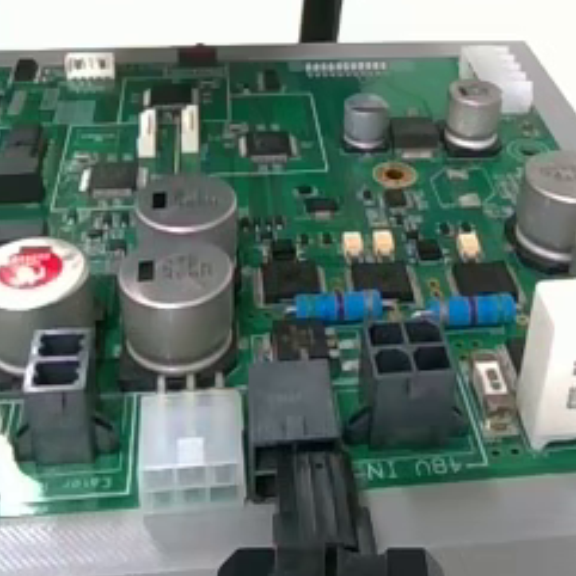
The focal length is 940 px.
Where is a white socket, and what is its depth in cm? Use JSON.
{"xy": [190, 445], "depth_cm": 12.8}
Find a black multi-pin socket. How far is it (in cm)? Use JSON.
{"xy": [407, 374], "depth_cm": 13.4}
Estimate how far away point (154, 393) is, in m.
0.14
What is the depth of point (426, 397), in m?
0.13
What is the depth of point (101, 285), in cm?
16.7
